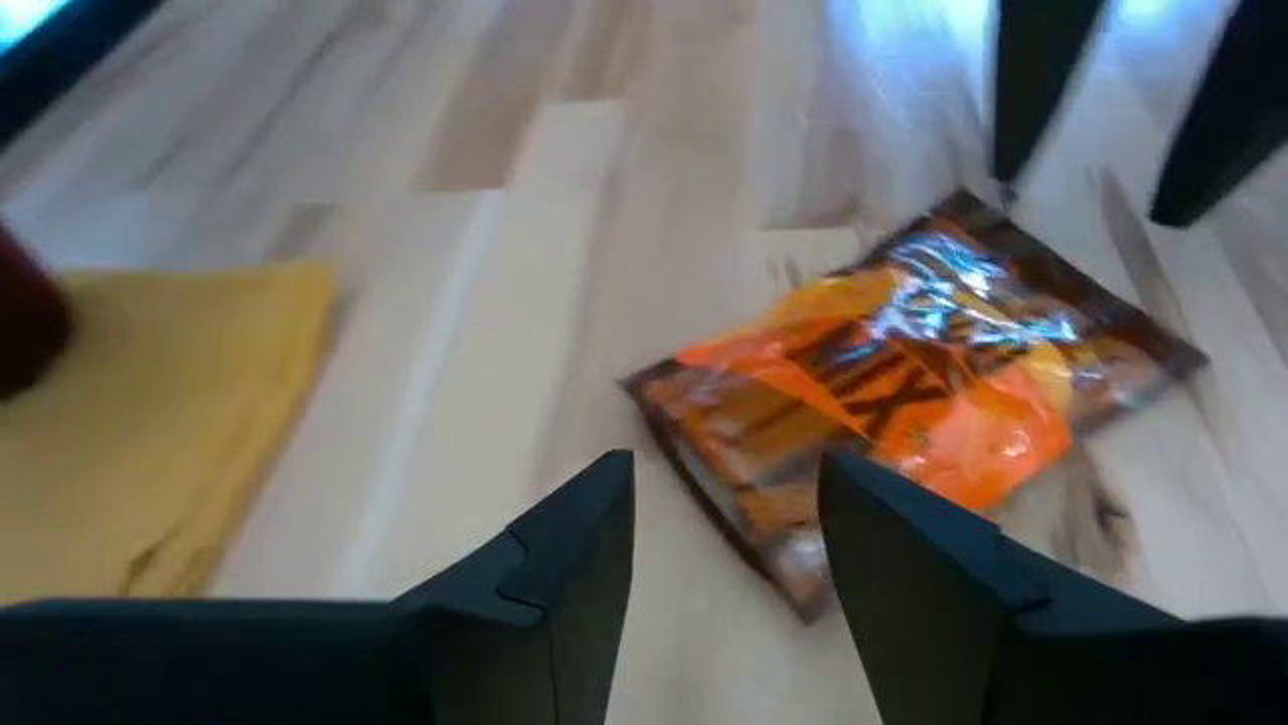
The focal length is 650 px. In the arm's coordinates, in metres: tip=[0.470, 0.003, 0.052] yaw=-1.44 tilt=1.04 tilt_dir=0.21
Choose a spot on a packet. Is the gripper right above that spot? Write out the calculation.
Packet: at (950, 355)
Spot straight below the gripper: (725, 589)
Gap right in the picture ≈ 0.058 m
Gap up in the picture ≈ 0.047 m
Picture right, in the arm's axes = (cos(yaw), sin(yaw)) = (cos(-1.44), sin(-1.44)) = (0.130, -0.991)
Picture up, in the arm's axes = (-sin(yaw), cos(yaw)) = (0.991, 0.130)
Move = gap right · picture right + gap up · picture up = 0.058 · (0.130, -0.991) + 0.047 · (0.991, 0.130) = (0.054, -0.051) m
Goal = tip + move = (0.470, 0.003) + (0.054, -0.051) = (0.524, -0.048) m
Length of the move = √(0.054² + (-0.051)²) = 0.074 m
Lined up (within 0.02 m)? 0.074 ≥ 0.02, so no
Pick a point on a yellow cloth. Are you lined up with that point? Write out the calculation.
Yellow cloth: at (145, 433)
Spot straight below the gripper: (725, 589)
Gap right in the picture ≈ -0.164 m
Gap up in the picture ≈ 0.049 m
Picture right, in the arm's axes = (cos(yaw), sin(yaw)) = (cos(-1.44), sin(-1.44)) = (0.130, -0.991)
Picture up, in the arm's axes = (-sin(yaw), cos(yaw)) = (0.991, 0.130)
Move = gap right · picture right + gap up · picture up = -0.164 · (0.130, -0.991) + 0.049 · (0.991, 0.130) = (0.027, 0.169) m
Goal = tip + move = (0.470, 0.003) + (0.027, 0.169) = (0.497, 0.172) m
Length of the move = √(0.027² + 0.169²) = 0.171 m
Lined up (within 0.02 m)? 0.171 ≥ 0.02, so no
